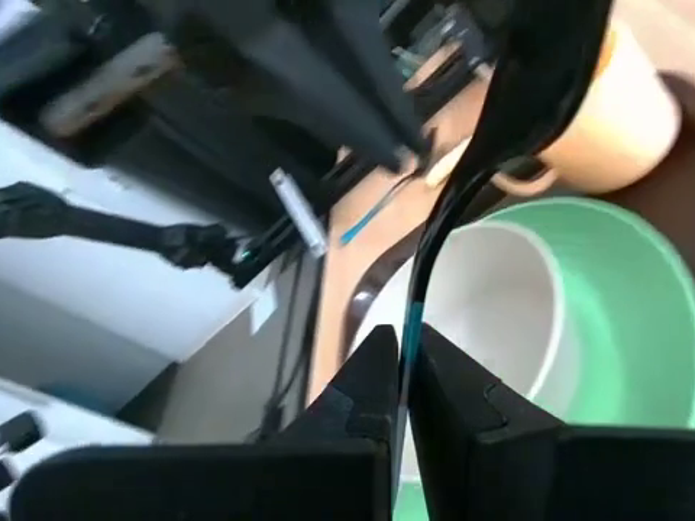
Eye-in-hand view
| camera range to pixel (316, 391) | 0.514 m |
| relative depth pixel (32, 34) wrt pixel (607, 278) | -0.146 m |
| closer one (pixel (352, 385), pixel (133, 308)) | Pixel (352, 385) |
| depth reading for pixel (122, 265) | 3.252 m |
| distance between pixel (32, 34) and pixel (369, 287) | 0.398 m |
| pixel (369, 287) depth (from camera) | 0.507 m |
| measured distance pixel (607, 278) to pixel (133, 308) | 3.681 m |
